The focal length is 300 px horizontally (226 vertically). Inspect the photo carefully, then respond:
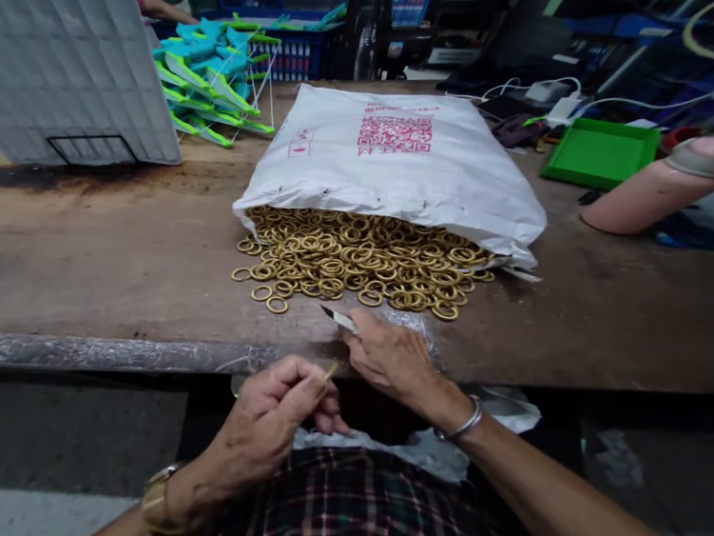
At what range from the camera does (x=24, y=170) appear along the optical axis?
450 millimetres

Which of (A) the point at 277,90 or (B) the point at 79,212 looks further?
(A) the point at 277,90

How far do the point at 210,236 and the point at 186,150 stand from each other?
1.211 ft

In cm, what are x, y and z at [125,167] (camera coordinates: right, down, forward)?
(-49.5, -28.7, 51.0)

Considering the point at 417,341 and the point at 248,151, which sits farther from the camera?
the point at 248,151

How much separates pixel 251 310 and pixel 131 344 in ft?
0.499

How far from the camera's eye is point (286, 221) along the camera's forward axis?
17.79 inches

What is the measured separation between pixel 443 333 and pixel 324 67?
4.644ft

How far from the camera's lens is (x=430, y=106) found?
0.842 metres

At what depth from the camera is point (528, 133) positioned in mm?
761

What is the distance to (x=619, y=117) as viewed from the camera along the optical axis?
0.874 m

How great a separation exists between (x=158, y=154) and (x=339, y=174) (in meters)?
0.421

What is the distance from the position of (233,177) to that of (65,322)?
44.0 centimetres

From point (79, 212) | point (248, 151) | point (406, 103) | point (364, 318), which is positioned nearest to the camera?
point (364, 318)

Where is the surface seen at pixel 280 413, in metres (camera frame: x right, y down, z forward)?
(-0.054, 0.131, 0.209)

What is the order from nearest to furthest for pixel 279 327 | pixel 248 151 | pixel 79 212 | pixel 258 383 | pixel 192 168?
pixel 258 383, pixel 279 327, pixel 79 212, pixel 192 168, pixel 248 151

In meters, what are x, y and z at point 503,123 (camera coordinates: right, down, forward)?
(0.338, -0.466, 0.791)

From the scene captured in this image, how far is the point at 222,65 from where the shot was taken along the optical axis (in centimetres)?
58.3

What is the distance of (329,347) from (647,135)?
90.6 centimetres

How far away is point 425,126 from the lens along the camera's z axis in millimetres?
626

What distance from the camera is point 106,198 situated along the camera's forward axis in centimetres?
44.4

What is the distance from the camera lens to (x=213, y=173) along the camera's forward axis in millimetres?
545

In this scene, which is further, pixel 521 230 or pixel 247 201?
pixel 521 230
